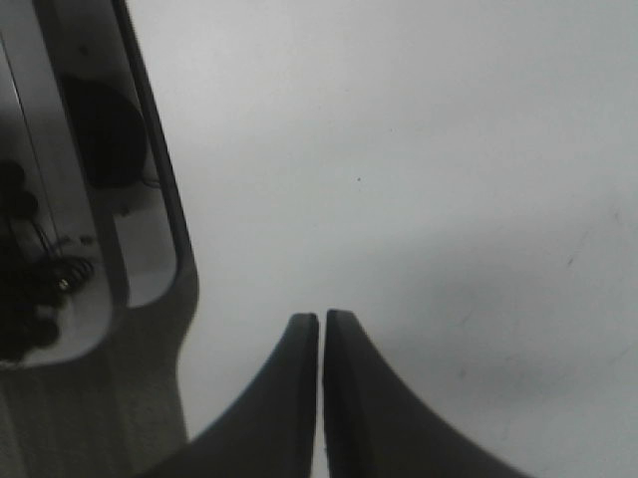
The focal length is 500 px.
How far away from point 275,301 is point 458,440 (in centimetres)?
22.0

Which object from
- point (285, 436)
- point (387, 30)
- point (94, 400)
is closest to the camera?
point (285, 436)

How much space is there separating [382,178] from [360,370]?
190 millimetres

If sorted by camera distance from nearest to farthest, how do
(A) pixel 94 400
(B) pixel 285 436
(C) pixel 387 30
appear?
(B) pixel 285 436
(C) pixel 387 30
(A) pixel 94 400

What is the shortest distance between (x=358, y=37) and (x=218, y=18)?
0.244 ft

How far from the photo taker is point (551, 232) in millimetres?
268

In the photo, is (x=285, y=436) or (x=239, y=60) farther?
(x=239, y=60)

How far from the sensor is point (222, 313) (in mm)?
286

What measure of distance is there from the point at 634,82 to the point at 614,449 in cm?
20.2

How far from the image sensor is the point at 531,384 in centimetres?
28.0

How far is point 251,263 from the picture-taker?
0.922 ft

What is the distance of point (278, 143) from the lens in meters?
0.27

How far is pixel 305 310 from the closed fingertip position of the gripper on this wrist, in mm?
164

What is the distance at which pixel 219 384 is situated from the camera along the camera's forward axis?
0.957 feet

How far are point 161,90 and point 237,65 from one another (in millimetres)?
44

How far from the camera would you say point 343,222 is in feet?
0.90

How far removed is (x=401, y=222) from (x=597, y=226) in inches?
4.04

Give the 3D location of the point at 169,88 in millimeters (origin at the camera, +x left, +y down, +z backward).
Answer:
(81, -71, -271)

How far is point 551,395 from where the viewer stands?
28.1 cm

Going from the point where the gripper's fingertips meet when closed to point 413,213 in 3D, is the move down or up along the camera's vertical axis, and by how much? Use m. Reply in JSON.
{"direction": "up", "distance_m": 0.035}

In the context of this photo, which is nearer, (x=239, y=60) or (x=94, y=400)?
(x=239, y=60)

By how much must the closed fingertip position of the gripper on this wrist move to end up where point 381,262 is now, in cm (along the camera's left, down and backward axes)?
(-3.4, -0.8, -15.6)

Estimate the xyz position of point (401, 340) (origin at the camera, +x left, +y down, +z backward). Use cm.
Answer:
(-4.6, 6.8, -28.1)

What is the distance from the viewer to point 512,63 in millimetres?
258

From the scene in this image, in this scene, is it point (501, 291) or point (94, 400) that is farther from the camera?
point (94, 400)

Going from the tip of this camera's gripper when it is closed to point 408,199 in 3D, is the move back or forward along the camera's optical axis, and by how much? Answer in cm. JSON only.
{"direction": "forward", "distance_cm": 15.0}

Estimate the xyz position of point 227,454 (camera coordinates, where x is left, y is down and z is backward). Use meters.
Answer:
(0.012, 0.030, -0.064)
